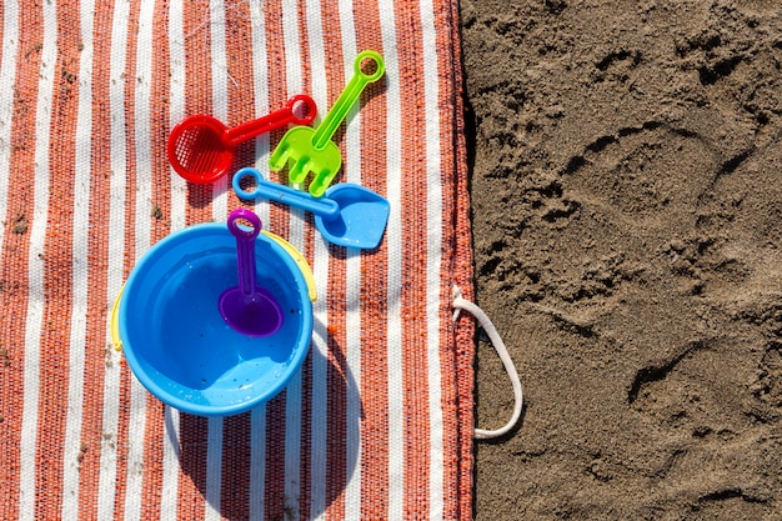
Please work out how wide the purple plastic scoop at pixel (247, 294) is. 0.05 m
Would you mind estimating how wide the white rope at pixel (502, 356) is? 0.01 m
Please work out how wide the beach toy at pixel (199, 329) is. 0.18 m
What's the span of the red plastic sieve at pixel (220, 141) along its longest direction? 0.15 m
